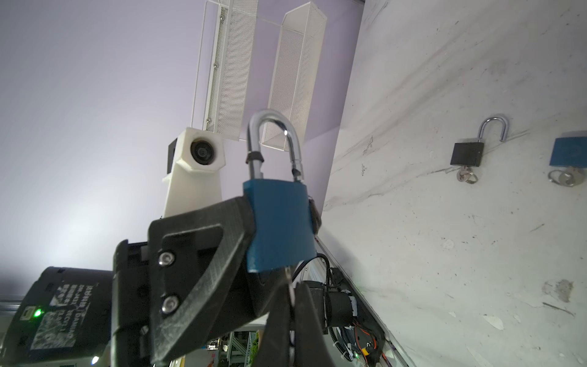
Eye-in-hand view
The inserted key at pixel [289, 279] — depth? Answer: 3.9 in
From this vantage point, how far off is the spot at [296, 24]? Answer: 21.5 in
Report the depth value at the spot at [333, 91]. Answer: 26.4 in
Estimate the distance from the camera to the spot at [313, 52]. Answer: 19.9 in
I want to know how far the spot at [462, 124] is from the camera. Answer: 11.3 in
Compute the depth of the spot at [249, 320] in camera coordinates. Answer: 4.6 in
